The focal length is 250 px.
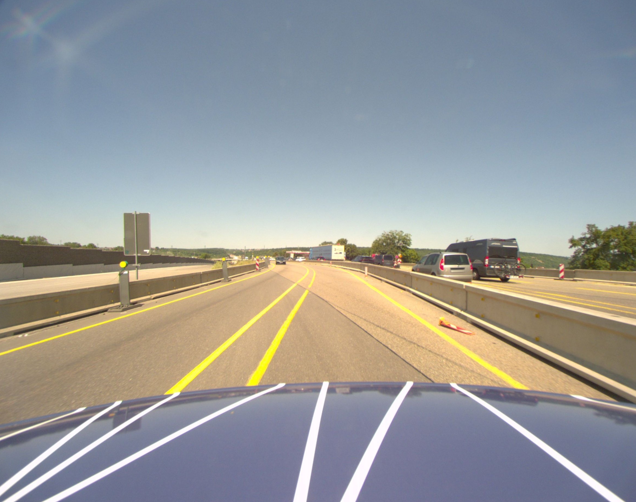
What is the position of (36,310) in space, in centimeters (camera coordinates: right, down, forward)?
(-644, 136, 589)

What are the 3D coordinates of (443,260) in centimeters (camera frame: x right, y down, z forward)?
(557, 43, 1076)

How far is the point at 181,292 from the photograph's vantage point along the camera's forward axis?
437 inches

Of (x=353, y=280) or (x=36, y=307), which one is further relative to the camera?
(x=353, y=280)

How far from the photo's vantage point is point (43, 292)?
18.1 m

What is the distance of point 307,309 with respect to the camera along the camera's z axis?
739cm

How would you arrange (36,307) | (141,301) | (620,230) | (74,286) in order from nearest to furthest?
1. (36,307)
2. (141,301)
3. (74,286)
4. (620,230)

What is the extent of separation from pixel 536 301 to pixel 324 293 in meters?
7.45

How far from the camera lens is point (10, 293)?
17.6 meters

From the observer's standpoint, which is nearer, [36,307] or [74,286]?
[36,307]

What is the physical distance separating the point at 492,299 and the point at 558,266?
1368 centimetres

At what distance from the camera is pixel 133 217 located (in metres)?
11.9

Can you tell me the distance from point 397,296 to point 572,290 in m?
9.42

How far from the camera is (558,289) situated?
1174cm

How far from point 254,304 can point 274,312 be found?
1586mm

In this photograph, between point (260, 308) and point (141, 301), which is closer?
point (260, 308)

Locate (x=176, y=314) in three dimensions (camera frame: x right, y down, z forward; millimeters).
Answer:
(-4201, 1892, 7514)

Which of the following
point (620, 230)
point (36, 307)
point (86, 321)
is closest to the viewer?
point (36, 307)

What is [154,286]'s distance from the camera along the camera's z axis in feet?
31.7

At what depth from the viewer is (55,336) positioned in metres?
5.74

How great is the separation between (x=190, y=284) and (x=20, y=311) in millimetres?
6441

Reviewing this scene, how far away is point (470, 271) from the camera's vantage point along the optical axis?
10466mm

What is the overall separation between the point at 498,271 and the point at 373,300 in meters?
8.94
